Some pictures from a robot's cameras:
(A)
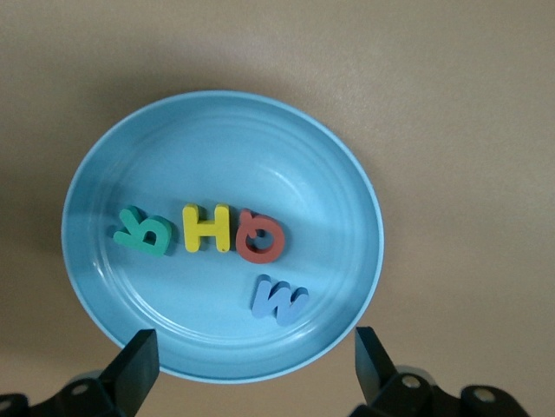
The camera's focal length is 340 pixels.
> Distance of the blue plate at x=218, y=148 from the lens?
20.8 cm
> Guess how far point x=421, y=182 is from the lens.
22.5 cm
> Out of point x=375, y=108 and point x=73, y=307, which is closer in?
Point x=375, y=108
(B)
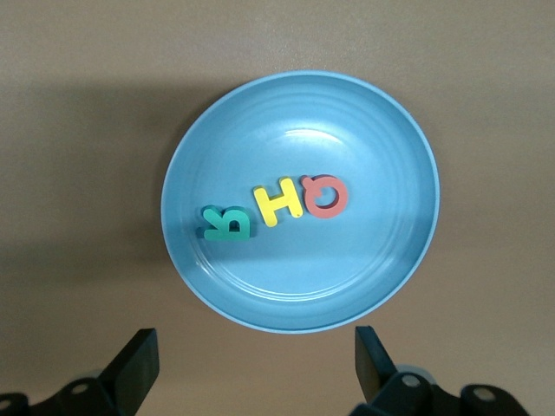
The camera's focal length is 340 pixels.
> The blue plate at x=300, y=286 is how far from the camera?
27.7 cm
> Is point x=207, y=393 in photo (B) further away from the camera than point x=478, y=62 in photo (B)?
Yes
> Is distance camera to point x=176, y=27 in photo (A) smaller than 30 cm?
Yes
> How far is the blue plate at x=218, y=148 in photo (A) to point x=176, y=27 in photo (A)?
7.1 cm
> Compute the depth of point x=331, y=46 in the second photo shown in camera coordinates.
22.4 cm
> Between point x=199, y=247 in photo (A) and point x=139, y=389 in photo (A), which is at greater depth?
Point x=199, y=247 in photo (A)
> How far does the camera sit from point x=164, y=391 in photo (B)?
31.0 cm
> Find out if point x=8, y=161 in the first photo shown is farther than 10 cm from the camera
Yes
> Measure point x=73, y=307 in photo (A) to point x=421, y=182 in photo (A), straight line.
26.3 cm
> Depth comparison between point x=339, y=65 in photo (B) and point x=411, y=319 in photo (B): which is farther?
Point x=411, y=319 in photo (B)
